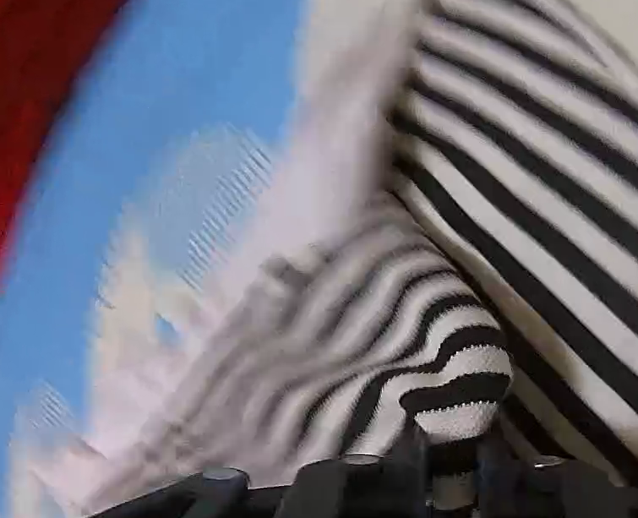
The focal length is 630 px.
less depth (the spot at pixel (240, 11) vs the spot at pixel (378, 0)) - The spot at pixel (378, 0)
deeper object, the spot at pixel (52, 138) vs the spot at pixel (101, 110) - The spot at pixel (52, 138)
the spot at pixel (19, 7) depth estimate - 567mm
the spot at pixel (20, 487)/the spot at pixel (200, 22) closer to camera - The spot at pixel (200, 22)
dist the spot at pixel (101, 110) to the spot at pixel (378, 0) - 404mm
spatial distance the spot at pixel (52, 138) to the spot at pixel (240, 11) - 407mm
